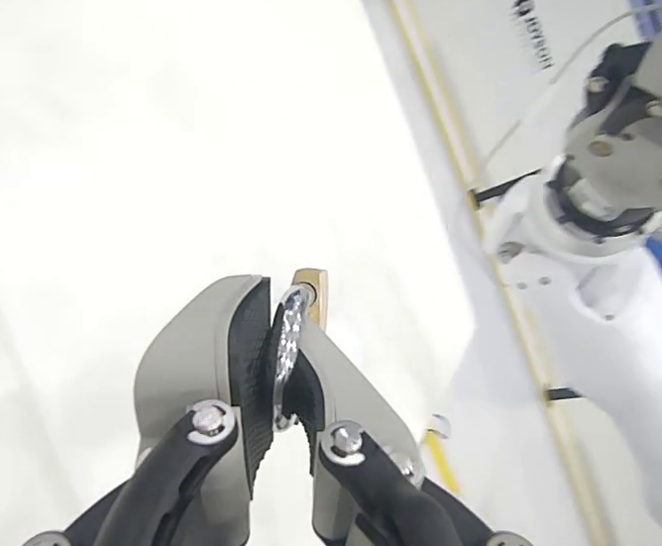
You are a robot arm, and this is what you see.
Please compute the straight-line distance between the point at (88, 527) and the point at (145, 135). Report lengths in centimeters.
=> About 29 centimeters.
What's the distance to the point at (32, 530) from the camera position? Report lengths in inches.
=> About 8 inches.
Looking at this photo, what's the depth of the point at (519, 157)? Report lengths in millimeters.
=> About 3062 millimeters.
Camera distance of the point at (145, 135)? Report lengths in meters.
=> About 0.31 meters.
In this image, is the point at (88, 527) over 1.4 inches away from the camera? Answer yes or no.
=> Yes.
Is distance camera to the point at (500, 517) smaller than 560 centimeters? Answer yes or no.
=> Yes.
